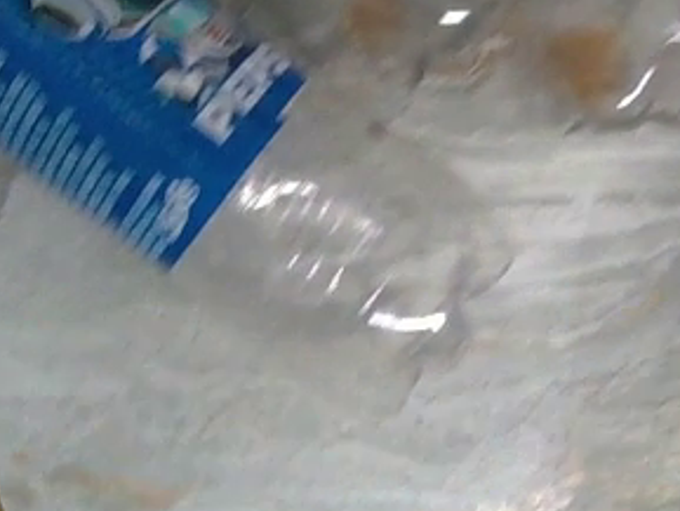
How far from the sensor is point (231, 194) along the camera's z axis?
0.660 ft

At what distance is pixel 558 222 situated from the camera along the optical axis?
0.27 metres

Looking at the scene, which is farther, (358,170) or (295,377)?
(295,377)

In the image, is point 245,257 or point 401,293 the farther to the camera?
point 401,293

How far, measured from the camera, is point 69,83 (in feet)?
0.64

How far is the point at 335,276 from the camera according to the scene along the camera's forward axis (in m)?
0.22

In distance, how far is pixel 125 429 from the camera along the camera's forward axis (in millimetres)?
260

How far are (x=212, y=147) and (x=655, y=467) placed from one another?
171 millimetres

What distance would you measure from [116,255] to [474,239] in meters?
0.10

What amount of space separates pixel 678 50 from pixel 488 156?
0.06 meters

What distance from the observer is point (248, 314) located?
10.30 inches

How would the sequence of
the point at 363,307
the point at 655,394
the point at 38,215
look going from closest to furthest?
1. the point at 363,307
2. the point at 38,215
3. the point at 655,394

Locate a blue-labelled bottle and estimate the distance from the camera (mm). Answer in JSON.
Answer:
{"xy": [109, 100], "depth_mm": 197}

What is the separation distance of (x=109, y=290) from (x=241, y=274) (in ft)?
0.19

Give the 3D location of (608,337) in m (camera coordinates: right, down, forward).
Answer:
(0.081, 0.025, 0.275)

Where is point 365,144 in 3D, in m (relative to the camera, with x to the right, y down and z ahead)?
(0.007, -0.029, 0.242)

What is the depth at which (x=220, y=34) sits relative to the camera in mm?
207

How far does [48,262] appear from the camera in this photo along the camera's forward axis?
0.834 ft
